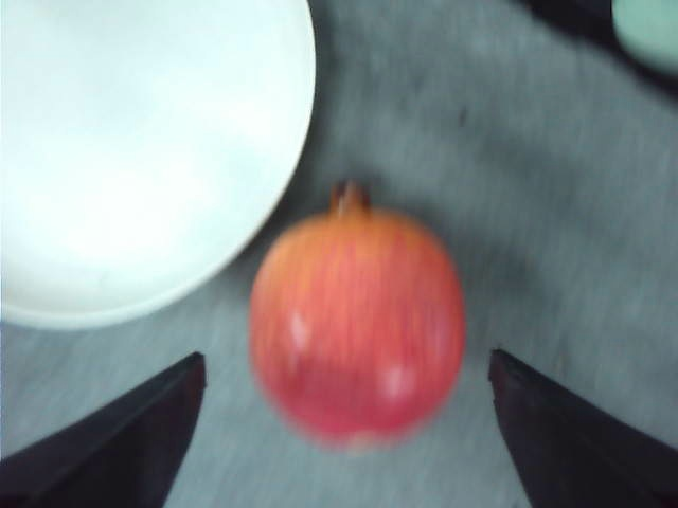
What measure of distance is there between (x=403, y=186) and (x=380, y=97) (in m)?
0.042

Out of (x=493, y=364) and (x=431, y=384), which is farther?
(x=431, y=384)

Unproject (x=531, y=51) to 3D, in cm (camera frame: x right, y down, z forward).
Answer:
(8.0, -8.9, 21.1)

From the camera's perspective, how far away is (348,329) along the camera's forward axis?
13.8cm

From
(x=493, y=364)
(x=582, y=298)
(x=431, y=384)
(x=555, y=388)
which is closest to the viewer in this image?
(x=555, y=388)

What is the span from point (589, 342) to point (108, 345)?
0.210m

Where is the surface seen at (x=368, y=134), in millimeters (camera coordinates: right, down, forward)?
(9, -53, 215)

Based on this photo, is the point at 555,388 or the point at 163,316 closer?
the point at 555,388

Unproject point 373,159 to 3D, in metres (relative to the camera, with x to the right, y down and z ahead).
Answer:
(0.011, -0.042, 0.214)

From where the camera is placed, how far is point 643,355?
20.0cm

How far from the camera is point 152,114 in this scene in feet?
0.728

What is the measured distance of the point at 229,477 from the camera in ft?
0.683

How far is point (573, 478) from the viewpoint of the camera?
8.7 centimetres

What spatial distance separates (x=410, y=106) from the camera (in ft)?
0.702

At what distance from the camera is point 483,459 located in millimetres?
202

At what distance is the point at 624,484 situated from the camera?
0.074 meters

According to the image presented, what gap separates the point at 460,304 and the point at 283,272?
0.200 ft

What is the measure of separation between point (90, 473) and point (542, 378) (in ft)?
0.297

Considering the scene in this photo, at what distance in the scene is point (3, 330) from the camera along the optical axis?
0.221 m

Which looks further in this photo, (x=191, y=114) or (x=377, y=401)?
(x=191, y=114)

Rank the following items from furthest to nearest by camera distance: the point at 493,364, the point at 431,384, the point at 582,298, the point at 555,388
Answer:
the point at 582,298, the point at 431,384, the point at 493,364, the point at 555,388

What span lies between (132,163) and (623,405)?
23.8 centimetres

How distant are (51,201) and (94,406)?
0.315 feet
